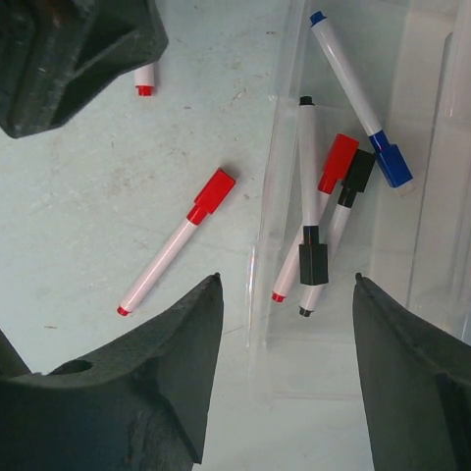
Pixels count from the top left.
Q: Would it be false to say the red-capped marker at pixel (214, 191) is to the right of the blue marker at pixel (391, 159) from the camera's view?
A) yes
B) no
A: A
Q: Would a block dropped immediately to the image-left of the blue marker at pixel (391, 159) crowd the space between the blue marker at pixel (391, 159) and the red-capped marker at pixel (214, 191)?
A) yes
B) no
A: A
